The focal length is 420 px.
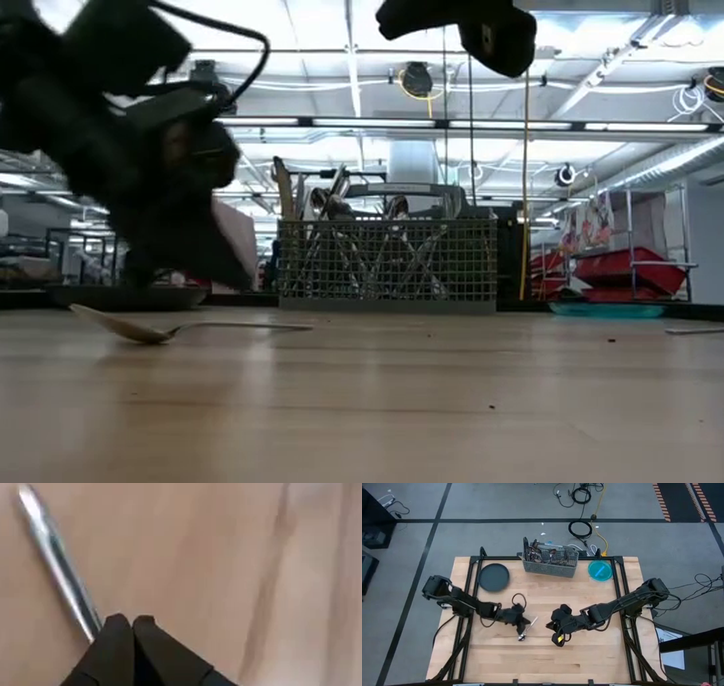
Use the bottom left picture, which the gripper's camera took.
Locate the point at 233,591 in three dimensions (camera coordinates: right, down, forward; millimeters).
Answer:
(21, 3, 186)

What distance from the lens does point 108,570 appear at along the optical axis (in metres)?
0.146

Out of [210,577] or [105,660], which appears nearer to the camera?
[105,660]

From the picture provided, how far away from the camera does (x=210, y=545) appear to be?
0.185 metres

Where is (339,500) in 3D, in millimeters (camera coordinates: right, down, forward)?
(94, -51, 276)

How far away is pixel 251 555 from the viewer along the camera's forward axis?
0.663 ft

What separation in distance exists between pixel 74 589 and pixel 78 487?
40mm

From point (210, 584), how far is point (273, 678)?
4.7 cm

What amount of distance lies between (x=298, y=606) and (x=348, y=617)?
4.0 cm

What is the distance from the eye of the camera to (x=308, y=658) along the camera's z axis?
0.205 meters

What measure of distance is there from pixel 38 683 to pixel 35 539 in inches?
1.81

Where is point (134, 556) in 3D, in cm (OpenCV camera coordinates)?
(-1.8, -1.1, 15.5)

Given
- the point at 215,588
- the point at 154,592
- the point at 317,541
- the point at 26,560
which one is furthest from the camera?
the point at 317,541

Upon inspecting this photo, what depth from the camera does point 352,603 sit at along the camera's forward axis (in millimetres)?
245

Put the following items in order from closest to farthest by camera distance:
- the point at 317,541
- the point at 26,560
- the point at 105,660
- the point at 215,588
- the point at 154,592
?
1. the point at 105,660
2. the point at 26,560
3. the point at 154,592
4. the point at 215,588
5. the point at 317,541

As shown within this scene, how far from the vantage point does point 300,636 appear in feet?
0.678

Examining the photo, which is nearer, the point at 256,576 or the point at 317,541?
the point at 256,576

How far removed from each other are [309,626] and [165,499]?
3.69 inches

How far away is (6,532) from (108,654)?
0.065m

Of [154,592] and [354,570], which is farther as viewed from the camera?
[354,570]

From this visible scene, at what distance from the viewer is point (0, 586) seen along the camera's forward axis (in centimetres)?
11.8

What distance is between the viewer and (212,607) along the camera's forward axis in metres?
0.175

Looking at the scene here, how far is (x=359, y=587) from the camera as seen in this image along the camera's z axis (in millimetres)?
256
